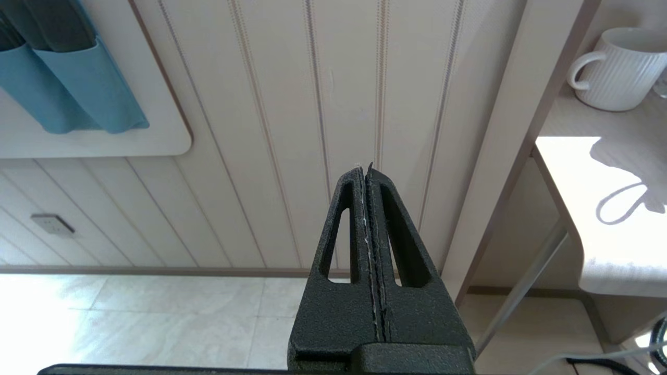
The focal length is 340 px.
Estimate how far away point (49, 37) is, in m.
0.542
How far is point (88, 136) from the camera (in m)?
0.755
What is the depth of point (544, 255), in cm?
53.3
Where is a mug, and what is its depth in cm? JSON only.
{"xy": [620, 68], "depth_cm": 48.6}
